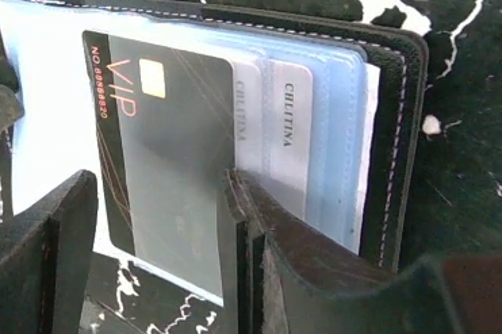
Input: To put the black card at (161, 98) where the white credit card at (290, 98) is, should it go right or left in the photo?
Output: right
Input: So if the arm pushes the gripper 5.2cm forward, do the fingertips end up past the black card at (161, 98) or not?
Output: yes
